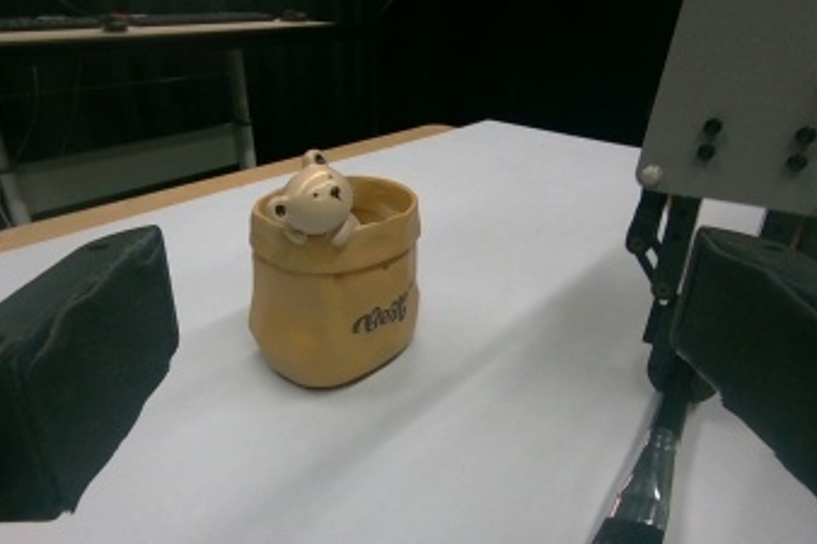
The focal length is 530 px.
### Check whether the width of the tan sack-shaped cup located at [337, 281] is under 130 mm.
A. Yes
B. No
A

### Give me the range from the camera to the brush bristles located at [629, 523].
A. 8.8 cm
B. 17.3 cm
B

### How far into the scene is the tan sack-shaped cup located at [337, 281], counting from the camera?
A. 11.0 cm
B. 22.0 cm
B

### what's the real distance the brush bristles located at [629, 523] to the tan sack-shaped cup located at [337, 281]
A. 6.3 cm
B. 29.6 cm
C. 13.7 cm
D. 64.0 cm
C

